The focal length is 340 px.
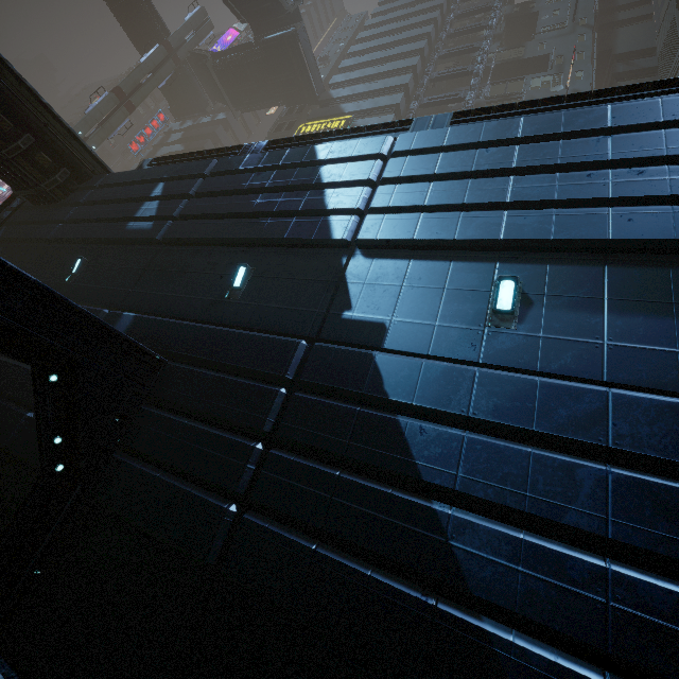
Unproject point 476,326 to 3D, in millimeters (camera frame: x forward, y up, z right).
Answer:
(5340, 209, 2161)

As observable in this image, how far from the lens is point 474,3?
39562 millimetres

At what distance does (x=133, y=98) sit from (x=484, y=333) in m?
44.4

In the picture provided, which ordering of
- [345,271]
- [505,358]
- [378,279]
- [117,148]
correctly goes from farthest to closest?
[117,148] > [345,271] > [378,279] > [505,358]

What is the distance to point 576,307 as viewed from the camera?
16.3 feet

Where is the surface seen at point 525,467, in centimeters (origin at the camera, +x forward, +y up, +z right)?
(400, -150, 219)

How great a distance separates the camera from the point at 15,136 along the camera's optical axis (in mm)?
11805

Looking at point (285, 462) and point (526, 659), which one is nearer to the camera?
point (526, 659)

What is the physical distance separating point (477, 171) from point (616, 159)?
7.34 ft

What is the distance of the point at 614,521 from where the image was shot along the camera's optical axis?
3.51 m

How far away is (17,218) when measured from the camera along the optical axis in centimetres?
1439

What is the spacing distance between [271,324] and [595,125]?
7.24 meters

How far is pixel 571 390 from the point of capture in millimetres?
4250

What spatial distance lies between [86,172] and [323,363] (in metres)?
14.5

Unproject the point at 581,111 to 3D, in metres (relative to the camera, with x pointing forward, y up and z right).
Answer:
(6.70, 4.49, 4.78)

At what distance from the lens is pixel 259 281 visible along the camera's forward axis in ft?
24.8

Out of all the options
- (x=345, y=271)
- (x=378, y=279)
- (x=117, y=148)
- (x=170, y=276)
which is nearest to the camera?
(x=378, y=279)

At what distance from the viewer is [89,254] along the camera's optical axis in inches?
432

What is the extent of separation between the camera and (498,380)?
15.1 feet

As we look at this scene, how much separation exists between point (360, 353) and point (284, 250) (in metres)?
3.62

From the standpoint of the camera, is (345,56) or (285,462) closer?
(285,462)

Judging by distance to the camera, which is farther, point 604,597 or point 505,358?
point 505,358

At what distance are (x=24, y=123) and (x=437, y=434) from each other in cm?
1689
